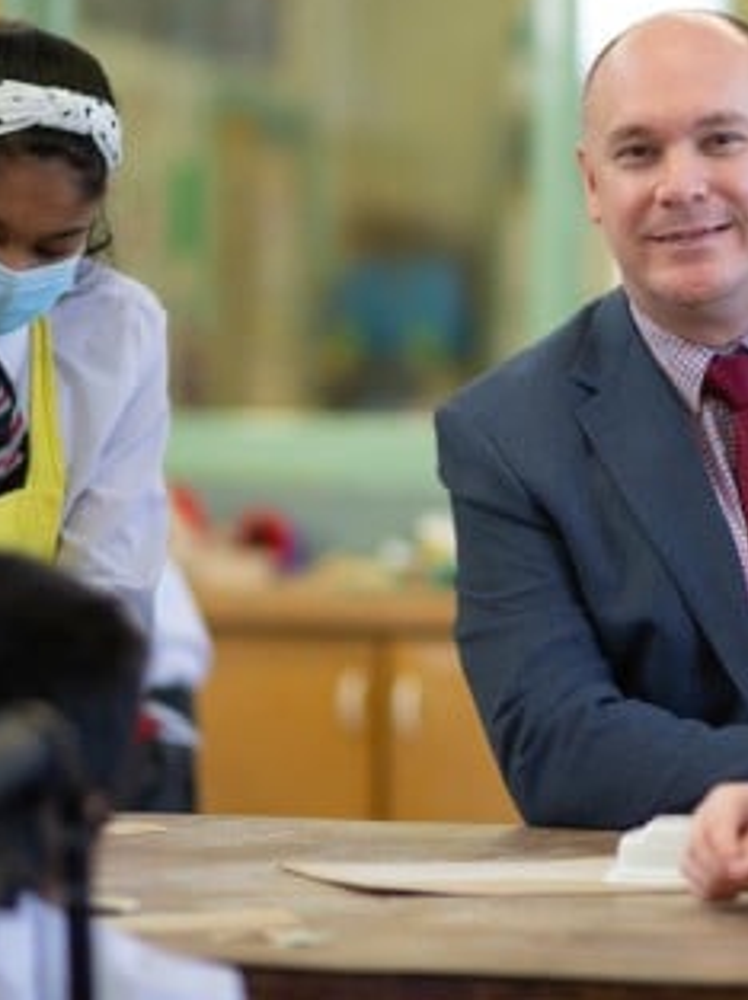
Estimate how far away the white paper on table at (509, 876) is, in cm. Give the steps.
Edge pixels: (319, 882), (661, 876)
Real size: about 25.8 cm
Size in pixels = sqrt((661 - 319)^2 + (882 - 876)^2) = 342 px
Focal length: about 3110 px
Distance from the camera = focal length * real size / size in pixels = 3110 * 25.8 / 342 = 234.6 cm
